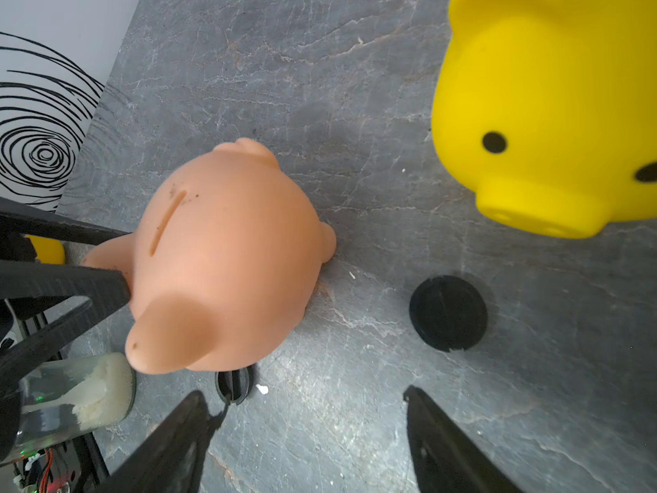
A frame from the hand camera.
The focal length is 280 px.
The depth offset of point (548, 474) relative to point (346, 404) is -41 mm.
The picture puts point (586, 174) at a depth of 85 mm.
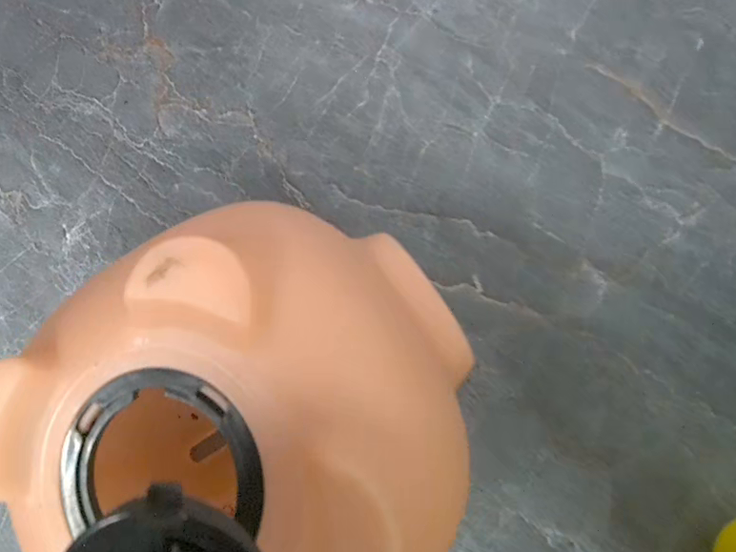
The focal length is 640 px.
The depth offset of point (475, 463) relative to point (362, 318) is 96 mm.
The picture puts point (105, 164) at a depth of 234 mm.
